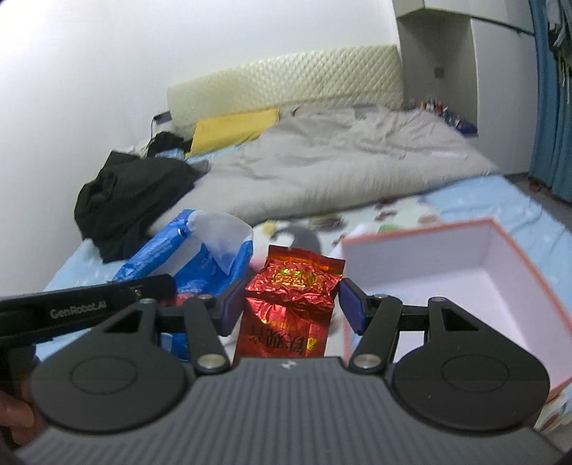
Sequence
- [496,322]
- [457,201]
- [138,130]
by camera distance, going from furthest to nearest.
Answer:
1. [138,130]
2. [457,201]
3. [496,322]

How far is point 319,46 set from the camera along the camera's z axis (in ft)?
5.525

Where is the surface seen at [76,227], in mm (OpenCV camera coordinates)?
(-1324, 39, 1262)

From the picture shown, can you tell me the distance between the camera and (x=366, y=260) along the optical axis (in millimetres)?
464

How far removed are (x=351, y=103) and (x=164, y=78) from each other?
1526 mm

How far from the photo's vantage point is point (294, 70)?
173.0 cm

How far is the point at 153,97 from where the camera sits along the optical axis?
1.865 metres

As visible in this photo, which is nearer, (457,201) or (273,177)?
(457,201)

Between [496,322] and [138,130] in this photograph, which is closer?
[496,322]

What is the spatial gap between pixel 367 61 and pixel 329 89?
1.243 feet

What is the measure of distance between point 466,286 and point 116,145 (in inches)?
93.75

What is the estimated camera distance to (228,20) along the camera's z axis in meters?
1.577

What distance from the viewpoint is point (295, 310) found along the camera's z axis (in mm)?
128

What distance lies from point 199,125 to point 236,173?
111.1 centimetres

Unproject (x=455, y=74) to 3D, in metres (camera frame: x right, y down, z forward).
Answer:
(1.280, -1.131, 1.511)

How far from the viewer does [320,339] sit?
12.2 centimetres

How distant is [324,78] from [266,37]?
55.8 cm

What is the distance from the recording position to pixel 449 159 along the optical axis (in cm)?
82.5

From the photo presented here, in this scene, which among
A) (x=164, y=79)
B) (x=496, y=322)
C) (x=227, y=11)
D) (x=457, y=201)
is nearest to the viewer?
(x=496, y=322)

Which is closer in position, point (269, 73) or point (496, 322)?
point (496, 322)

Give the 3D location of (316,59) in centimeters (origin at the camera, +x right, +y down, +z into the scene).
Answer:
(19.6, -118.1, 168.1)

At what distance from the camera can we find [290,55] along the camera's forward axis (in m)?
1.685

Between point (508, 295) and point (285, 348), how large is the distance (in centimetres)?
45.8
